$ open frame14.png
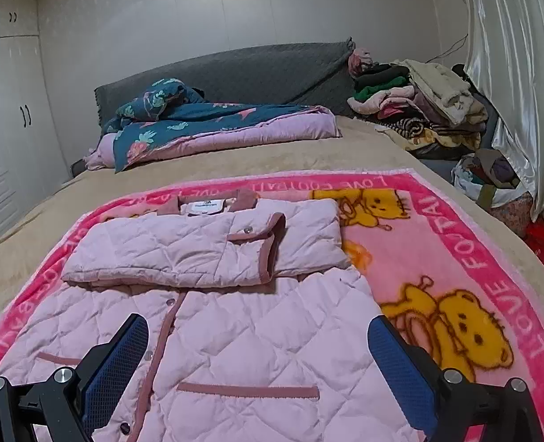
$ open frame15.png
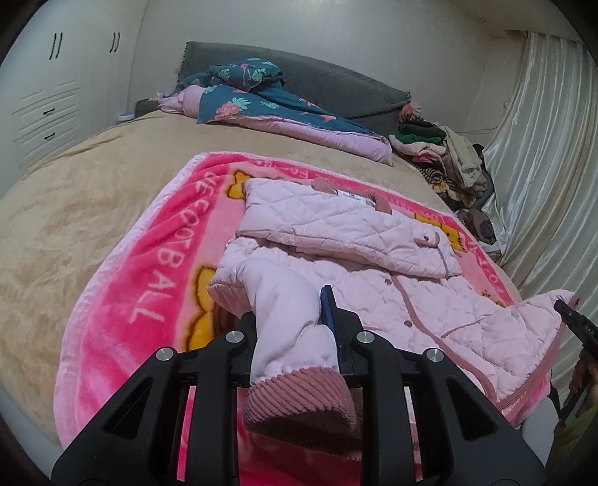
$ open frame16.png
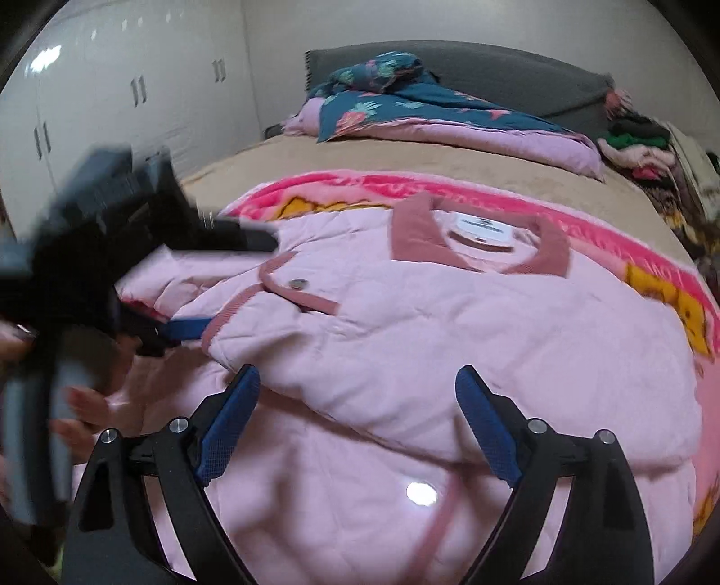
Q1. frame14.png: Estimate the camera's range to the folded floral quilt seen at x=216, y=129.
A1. It's 1.34 m away.

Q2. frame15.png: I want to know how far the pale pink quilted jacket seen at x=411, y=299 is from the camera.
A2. Maybe 0.35 m.

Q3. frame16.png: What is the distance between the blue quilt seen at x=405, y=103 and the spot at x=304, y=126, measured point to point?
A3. They're about 0.54 m apart.

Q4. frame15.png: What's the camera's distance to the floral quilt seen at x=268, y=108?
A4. Maybe 1.17 m.

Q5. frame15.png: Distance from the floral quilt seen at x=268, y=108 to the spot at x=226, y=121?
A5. That's roughly 0.25 m.

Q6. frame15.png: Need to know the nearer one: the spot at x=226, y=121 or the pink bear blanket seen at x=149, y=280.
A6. I'd say the pink bear blanket seen at x=149, y=280.

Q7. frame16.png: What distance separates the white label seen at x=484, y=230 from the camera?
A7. 0.30 m, roughly.

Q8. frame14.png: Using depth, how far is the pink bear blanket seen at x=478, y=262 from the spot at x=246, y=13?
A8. About 2.34 m apart.

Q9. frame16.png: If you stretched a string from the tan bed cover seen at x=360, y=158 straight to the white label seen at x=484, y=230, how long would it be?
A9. My estimate is 0.59 m.

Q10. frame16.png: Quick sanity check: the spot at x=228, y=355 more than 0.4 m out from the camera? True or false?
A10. false

